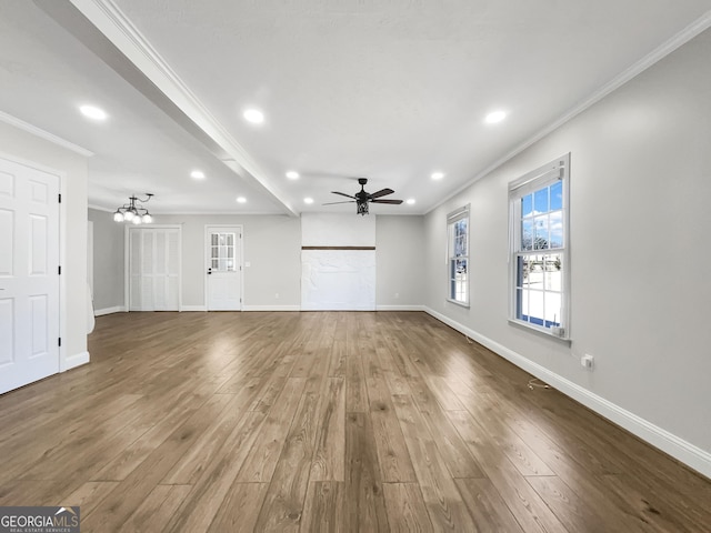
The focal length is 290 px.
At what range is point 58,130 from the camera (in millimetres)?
2912

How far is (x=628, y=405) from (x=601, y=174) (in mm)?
1746

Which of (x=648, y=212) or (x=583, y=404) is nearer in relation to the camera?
(x=648, y=212)

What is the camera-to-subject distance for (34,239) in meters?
2.91

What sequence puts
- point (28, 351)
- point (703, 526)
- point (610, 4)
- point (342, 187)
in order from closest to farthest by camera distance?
1. point (703, 526)
2. point (610, 4)
3. point (28, 351)
4. point (342, 187)

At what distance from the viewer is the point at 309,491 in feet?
4.77

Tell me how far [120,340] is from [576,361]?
236 inches

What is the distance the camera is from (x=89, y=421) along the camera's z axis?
2.13 m

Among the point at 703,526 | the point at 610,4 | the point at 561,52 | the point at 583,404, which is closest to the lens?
the point at 703,526

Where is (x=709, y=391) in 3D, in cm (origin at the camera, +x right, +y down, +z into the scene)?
(199, 70, 162)

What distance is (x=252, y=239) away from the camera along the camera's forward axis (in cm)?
754

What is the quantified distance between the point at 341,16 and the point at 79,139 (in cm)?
325

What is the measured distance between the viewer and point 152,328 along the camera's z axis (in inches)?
216

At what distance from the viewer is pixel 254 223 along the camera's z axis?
24.7 ft

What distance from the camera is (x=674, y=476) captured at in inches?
62.2

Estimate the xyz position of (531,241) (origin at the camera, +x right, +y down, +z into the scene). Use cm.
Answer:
(199, -28, 327)

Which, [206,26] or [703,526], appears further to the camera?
[206,26]

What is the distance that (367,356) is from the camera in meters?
3.69

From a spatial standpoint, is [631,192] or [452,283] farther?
[452,283]

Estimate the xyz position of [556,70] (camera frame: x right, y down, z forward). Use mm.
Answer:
(1404, -1373, 2025)

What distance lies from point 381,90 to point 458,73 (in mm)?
567

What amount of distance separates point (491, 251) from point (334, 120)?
275 centimetres

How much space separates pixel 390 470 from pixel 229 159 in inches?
130
